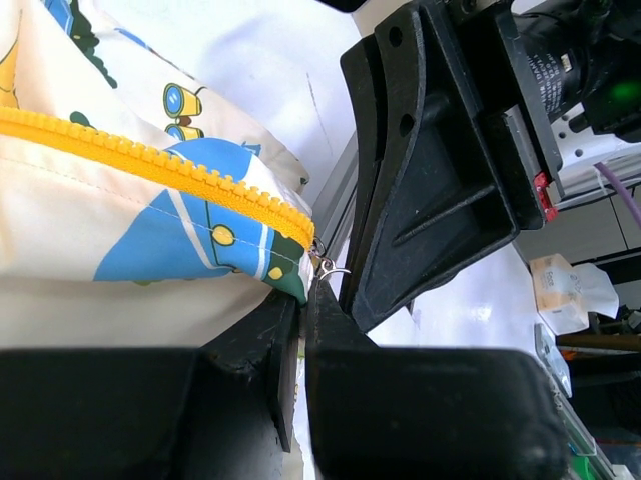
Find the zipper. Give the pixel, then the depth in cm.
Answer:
(150, 160), 10.1 cm

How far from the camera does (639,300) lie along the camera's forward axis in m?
3.223

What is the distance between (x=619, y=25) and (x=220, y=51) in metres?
0.282

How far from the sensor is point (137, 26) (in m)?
0.278

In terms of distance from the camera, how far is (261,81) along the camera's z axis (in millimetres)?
367

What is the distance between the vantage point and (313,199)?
0.369m

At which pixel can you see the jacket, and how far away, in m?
(120, 250), 0.105 m

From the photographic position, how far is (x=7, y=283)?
0.130 meters

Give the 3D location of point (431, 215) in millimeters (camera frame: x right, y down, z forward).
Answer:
(45, -11, 159)

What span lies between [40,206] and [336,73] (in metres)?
0.443

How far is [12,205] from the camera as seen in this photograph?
9.9 cm

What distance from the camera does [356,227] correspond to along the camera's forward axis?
16.1 cm

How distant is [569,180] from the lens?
2.146 ft

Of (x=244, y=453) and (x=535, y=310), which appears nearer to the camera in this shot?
(x=244, y=453)

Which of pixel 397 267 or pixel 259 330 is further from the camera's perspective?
pixel 397 267

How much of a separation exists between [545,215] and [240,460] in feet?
0.484

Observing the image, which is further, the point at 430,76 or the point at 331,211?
the point at 331,211

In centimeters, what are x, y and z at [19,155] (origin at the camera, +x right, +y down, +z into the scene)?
(-7.5, -2.2, 9.7)

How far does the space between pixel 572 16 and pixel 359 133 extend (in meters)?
0.117
